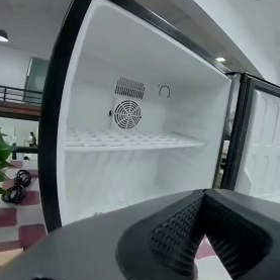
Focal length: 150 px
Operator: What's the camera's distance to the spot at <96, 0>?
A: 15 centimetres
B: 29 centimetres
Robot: A
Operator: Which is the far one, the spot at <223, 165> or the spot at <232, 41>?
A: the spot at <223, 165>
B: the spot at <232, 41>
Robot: B
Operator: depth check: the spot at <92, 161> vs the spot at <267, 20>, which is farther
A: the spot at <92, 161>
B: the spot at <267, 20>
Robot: B
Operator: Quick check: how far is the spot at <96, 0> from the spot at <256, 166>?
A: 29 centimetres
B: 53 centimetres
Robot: B
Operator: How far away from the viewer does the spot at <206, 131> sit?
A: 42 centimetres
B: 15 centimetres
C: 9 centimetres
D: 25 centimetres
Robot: A
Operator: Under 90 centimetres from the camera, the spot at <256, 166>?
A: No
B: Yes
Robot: B
